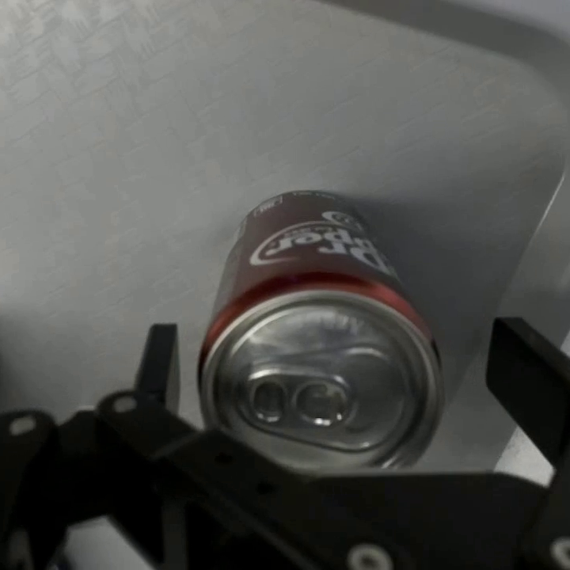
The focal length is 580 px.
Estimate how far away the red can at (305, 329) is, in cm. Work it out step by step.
Real size ≈ 4.9 cm
Edges: (207, 329), (429, 329)
Apparent size = 429 - 207 = 222 px
Depth = focal length * real size / apparent size = 580 * 4.9 / 222 = 12.8 cm
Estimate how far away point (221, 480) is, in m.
0.084
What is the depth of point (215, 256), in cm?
23.0
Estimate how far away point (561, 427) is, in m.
0.125
